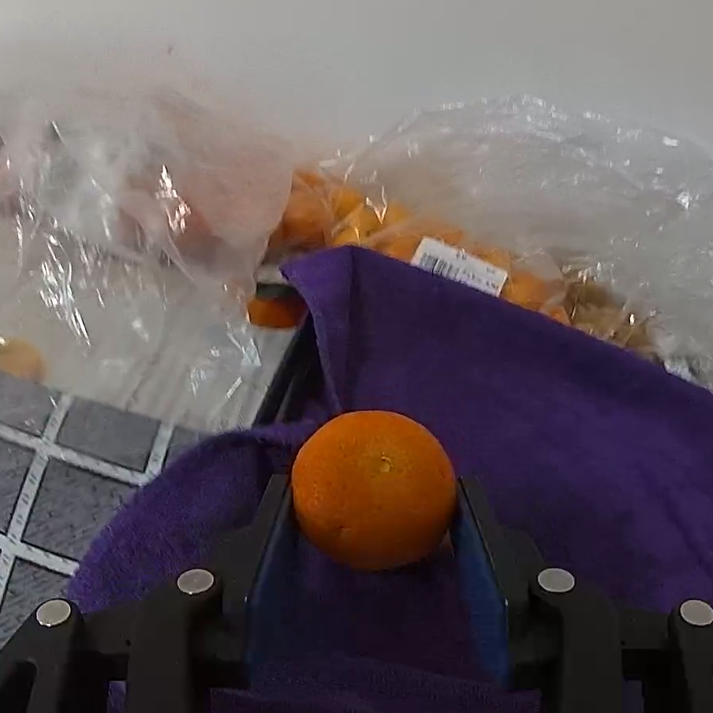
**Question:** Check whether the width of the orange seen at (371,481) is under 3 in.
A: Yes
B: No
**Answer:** A

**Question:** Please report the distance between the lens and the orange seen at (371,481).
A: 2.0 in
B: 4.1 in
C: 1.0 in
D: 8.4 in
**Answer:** B

